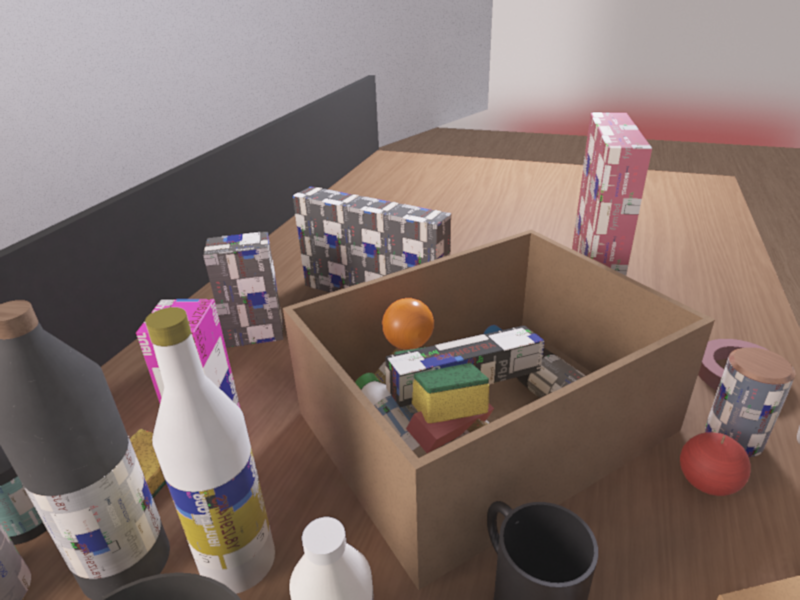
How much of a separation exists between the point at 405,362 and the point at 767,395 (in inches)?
15.93

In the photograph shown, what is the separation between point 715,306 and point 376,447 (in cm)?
72.3

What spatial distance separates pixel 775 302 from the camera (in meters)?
0.971

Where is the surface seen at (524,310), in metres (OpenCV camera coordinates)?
(0.203, 0.017, 0.915)

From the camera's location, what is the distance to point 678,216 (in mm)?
1293

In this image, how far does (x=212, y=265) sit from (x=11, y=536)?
40.6 cm

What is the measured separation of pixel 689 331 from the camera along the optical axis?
615mm

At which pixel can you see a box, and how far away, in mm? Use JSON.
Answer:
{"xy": [244, 288], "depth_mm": 861}

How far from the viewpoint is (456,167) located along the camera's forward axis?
1642mm

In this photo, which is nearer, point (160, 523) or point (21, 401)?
point (21, 401)

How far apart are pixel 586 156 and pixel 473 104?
472.7 centimetres

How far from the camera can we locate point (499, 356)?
24.71 inches

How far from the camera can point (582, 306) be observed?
0.797 metres

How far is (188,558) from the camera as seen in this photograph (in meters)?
0.589

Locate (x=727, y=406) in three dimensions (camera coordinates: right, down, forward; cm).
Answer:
(38.4, 12.5, 66.0)

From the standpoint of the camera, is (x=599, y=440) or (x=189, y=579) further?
(x=599, y=440)

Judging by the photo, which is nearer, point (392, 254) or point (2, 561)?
point (2, 561)

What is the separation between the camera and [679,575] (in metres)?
0.555
